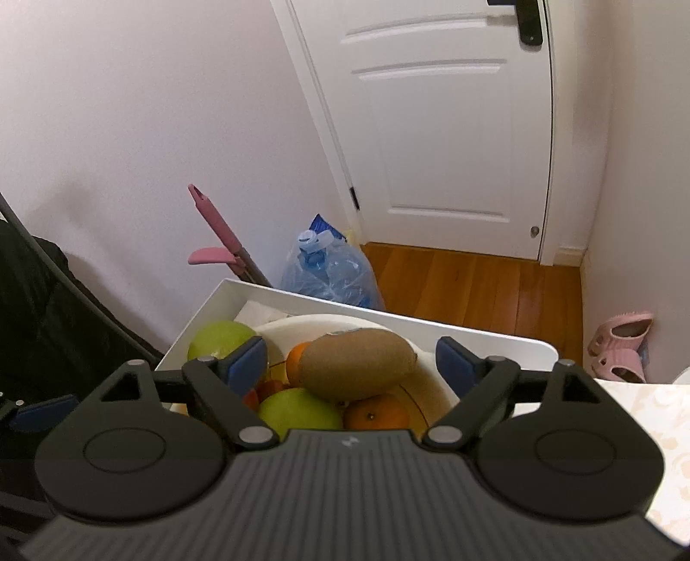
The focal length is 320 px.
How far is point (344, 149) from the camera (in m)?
1.15
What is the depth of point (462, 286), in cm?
116.9
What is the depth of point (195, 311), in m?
0.76
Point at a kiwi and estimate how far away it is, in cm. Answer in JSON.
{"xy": [353, 365], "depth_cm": 15.5}
